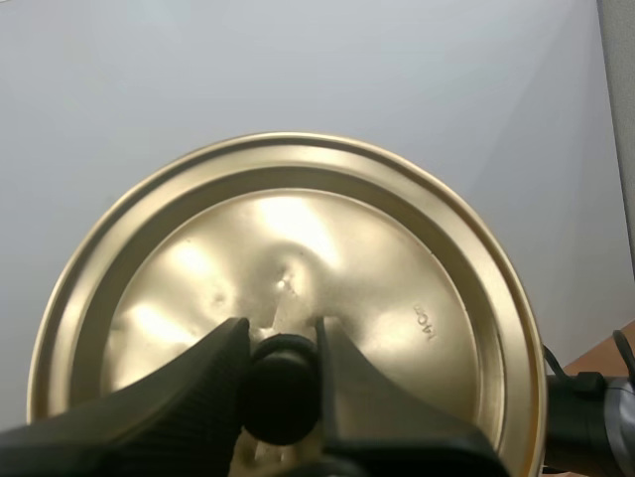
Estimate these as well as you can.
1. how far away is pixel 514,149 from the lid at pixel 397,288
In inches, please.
21.6
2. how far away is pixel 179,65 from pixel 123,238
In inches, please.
13.8
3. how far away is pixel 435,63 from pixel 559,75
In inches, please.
8.9
